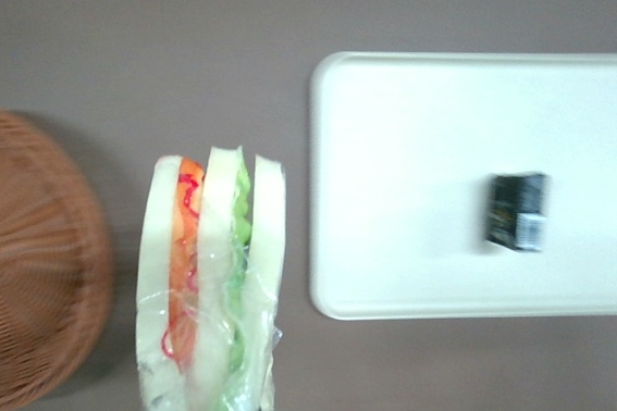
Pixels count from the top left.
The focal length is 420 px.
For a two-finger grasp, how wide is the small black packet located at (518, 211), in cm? Approximately 5.9 centimeters.
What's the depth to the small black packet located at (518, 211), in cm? Close to 39.5 centimeters.
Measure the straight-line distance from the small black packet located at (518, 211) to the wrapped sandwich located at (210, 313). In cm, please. 38.3 centimeters or so.
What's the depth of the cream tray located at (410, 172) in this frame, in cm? Somewhere near 43.3 centimeters.
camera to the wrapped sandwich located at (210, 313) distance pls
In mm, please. That's 108 millimeters.
